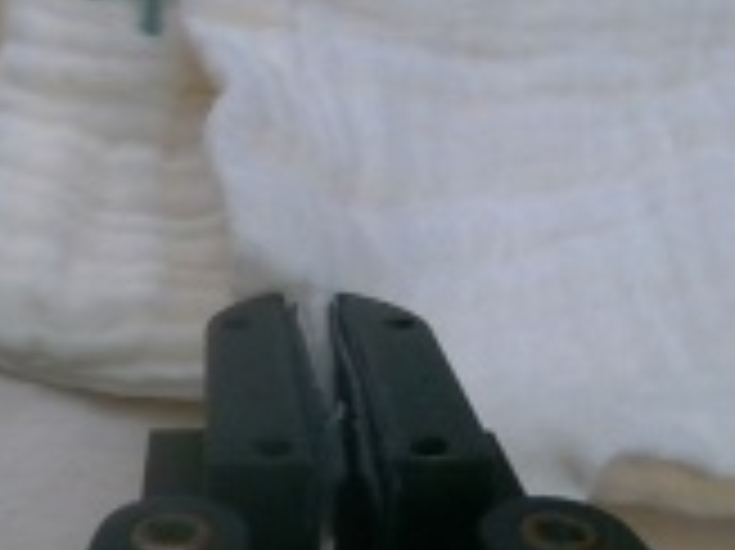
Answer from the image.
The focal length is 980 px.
> Checking: how far is the cloth seen at (615,182) from pixel (439,525)?
A: 4.1 centimetres B: 7.2 centimetres C: 2.3 centimetres
B
> Is the cloth seen at (615,182) more in the foreground than pixel (254,435)?
A: Yes B: No
B
> Measure pixel (710,480) to pixel (610,42), straight line.
A: 4.7 centimetres B: 9.9 centimetres C: 6.8 centimetres
C
> So how far away from us is pixel (439,525) in this picture?
A: 4.9 centimetres B: 7.4 centimetres
B
> For this photo, is pixel (124,313) or pixel (6,24) closer to the camera?
A: pixel (124,313) B: pixel (6,24)
A
> Say how much deeper pixel (610,42) sits than pixel (372,371).
A: 2.9 centimetres B: 6.4 centimetres C: 1.3 centimetres
B
